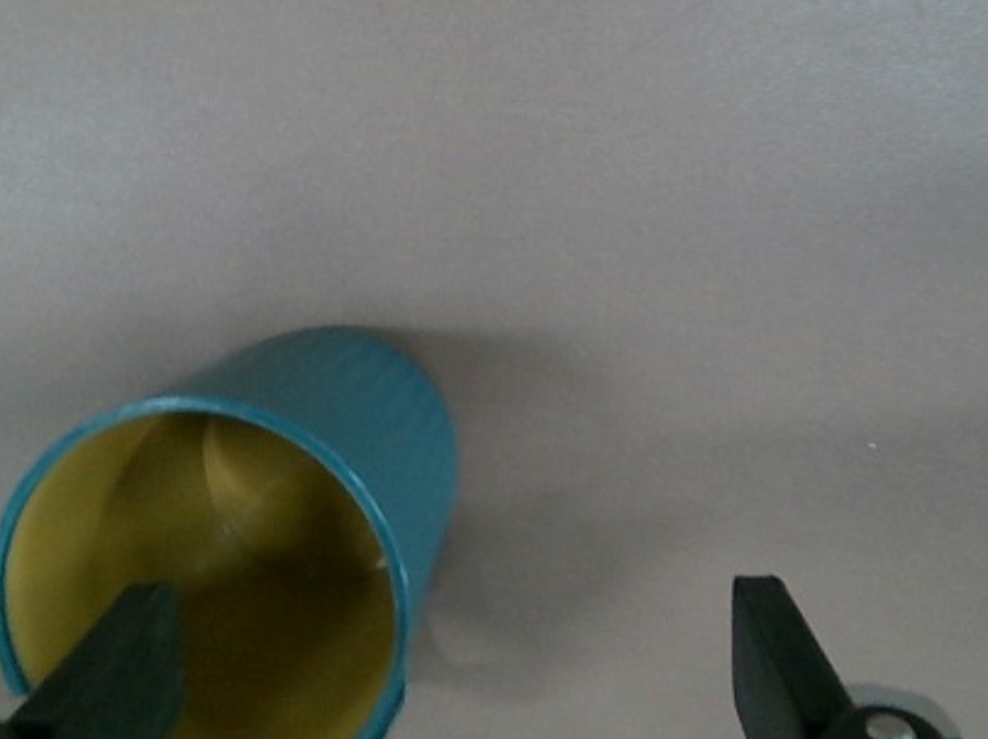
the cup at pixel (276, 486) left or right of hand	left
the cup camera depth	0.264 m
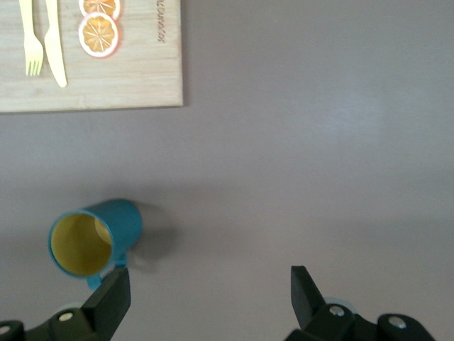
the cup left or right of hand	left
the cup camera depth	0.392 m
